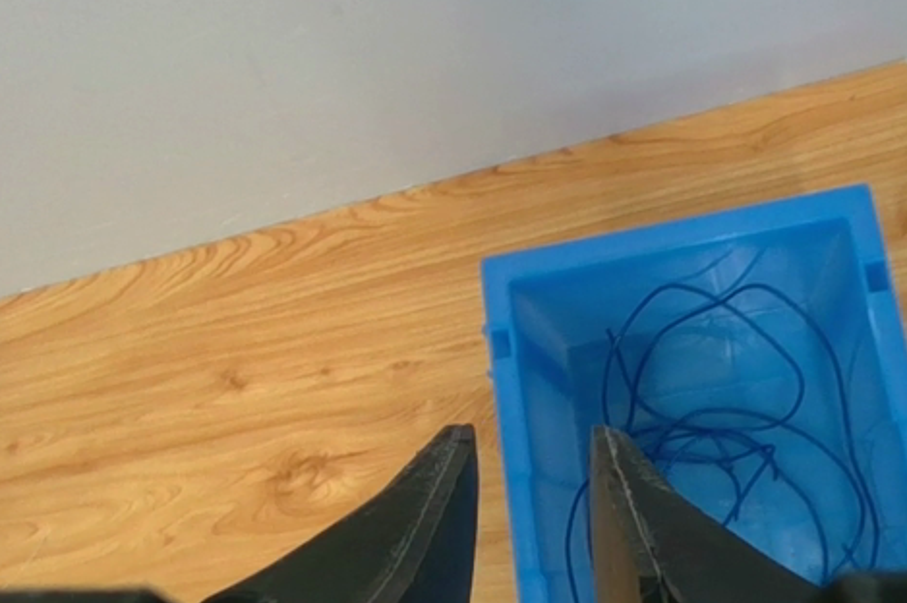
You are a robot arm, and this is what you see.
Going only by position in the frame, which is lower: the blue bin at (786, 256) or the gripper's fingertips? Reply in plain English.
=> In the frame, the gripper's fingertips appear lower than the blue bin at (786, 256).
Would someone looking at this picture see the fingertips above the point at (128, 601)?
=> Yes.
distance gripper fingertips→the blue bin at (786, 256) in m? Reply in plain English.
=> 0.221 metres, roughly.
